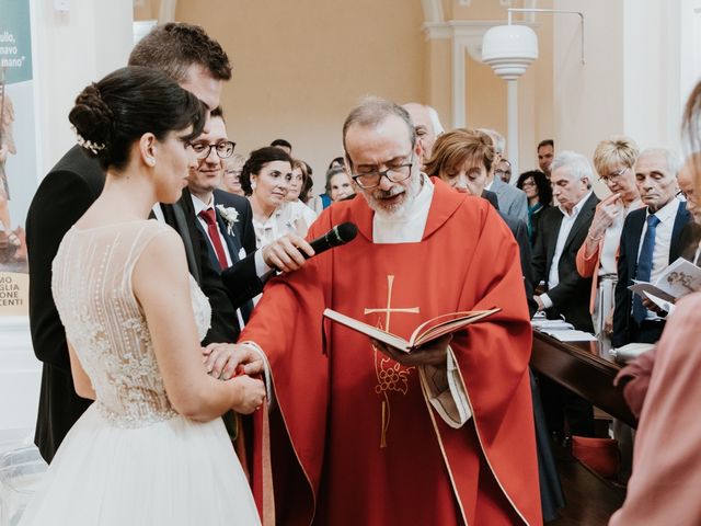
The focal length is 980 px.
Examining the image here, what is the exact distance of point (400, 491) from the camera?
2.98 m

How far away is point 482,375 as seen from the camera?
2.79m

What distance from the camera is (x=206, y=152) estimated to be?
3787 mm

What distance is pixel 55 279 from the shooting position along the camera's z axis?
7.21ft

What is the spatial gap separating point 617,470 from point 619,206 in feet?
5.29

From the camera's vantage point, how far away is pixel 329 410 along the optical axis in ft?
10.1

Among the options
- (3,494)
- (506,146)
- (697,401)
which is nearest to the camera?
(697,401)

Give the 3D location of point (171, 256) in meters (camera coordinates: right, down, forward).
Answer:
(-0.38, -0.01, 2.09)

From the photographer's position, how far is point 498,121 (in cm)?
1373

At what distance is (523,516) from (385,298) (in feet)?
2.53

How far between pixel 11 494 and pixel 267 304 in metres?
1.50

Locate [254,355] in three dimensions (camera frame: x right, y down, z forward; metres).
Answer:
(-0.27, 0.26, 2.71)

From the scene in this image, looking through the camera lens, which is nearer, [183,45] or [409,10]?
[183,45]

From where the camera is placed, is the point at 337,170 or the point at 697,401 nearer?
the point at 697,401

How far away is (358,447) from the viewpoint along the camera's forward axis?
9.88ft

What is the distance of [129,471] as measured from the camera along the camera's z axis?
7.21ft

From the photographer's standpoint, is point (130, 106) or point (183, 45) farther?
point (183, 45)

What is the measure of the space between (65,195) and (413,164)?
112 cm

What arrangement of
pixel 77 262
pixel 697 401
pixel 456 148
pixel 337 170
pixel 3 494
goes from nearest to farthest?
pixel 697 401, pixel 77 262, pixel 3 494, pixel 456 148, pixel 337 170

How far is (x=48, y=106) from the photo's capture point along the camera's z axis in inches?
208

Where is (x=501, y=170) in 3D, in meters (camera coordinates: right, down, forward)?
(1.51, -0.93, 9.77)

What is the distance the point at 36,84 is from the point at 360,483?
10.7ft

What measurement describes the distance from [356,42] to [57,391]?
12954 mm
